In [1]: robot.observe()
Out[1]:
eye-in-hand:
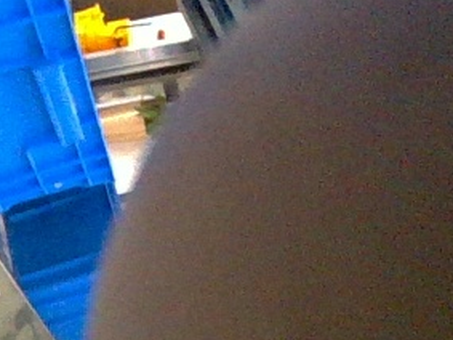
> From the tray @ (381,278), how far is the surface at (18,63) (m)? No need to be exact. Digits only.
0.55
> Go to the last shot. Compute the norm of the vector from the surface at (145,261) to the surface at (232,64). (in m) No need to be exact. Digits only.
0.02
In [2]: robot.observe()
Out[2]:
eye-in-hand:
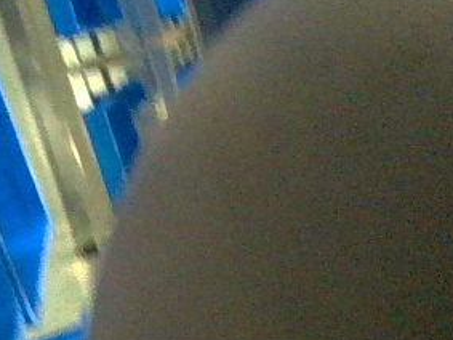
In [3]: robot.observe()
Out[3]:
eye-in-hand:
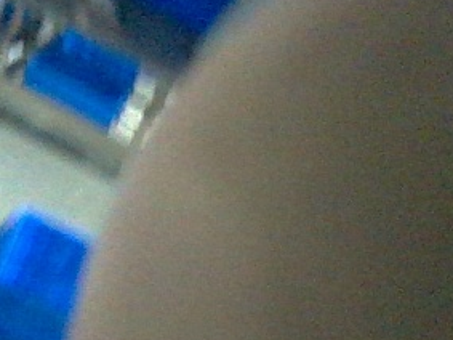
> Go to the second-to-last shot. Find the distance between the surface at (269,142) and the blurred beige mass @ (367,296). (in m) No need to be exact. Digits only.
0.02
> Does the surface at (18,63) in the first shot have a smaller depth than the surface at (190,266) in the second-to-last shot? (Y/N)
N
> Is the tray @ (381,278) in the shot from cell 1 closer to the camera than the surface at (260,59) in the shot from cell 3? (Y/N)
Y
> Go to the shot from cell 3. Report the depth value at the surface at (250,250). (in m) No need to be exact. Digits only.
0.07
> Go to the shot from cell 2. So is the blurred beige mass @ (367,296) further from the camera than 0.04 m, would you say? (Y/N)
Y
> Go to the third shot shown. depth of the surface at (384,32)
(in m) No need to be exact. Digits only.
0.08
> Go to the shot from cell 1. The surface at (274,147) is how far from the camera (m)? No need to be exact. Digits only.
0.06
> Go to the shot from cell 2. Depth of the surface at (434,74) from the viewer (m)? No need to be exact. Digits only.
0.06
